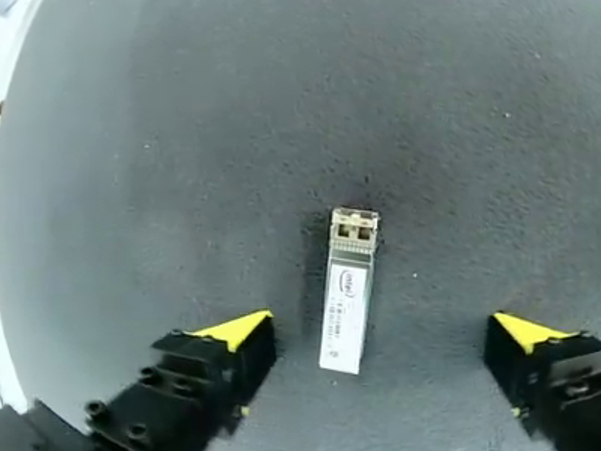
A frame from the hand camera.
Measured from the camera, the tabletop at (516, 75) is 0.083 m away.
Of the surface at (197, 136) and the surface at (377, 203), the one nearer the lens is the surface at (377, 203).
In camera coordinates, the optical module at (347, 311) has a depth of 0.099 m.
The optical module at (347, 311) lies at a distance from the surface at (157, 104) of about 0.121 m.
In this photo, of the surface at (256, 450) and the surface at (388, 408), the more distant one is the surface at (256, 450).
